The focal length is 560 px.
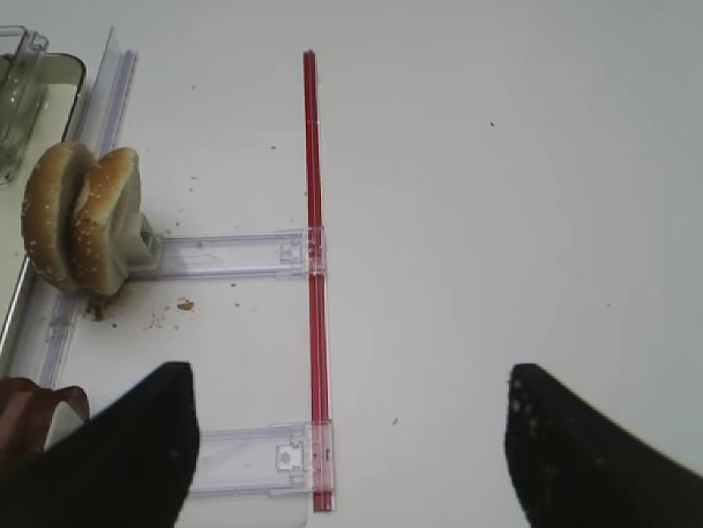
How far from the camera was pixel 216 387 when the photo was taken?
1.134 ft

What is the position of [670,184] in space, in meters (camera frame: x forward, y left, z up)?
(0.444, -0.250, 0.063)

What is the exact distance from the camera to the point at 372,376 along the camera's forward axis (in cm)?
35.2

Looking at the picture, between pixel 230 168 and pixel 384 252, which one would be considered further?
pixel 230 168

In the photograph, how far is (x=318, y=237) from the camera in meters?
0.407

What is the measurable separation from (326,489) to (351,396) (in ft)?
0.178

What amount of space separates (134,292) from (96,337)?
37 mm

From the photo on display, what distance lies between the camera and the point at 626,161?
457mm

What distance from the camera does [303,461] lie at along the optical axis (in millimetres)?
323

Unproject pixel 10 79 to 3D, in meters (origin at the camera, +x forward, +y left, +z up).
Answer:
(0.434, 0.262, 0.142)

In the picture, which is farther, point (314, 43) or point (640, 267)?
point (314, 43)

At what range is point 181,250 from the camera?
39.9 cm

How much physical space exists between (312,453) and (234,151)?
0.808 ft

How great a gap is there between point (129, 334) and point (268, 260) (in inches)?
3.98

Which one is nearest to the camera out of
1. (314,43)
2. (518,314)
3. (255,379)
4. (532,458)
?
(532,458)

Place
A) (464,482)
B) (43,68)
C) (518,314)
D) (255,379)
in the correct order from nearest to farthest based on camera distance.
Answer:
1. (464,482)
2. (255,379)
3. (518,314)
4. (43,68)

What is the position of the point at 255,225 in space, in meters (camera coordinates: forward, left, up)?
(0.413, 0.070, 0.028)

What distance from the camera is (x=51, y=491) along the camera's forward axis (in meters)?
0.073

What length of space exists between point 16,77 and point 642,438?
0.508m

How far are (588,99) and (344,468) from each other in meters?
0.378

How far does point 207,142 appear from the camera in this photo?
458mm

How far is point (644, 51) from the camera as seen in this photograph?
0.535 meters

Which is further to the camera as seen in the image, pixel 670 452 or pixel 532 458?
pixel 670 452
